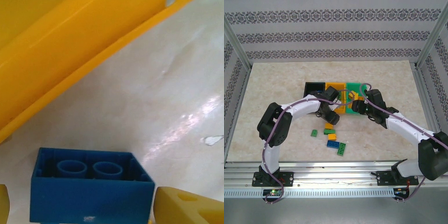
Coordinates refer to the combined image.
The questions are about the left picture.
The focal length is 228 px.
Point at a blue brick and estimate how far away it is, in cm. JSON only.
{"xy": [92, 190], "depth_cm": 8.5}
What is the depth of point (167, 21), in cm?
10.5
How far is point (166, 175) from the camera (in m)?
0.123
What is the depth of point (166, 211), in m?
0.082
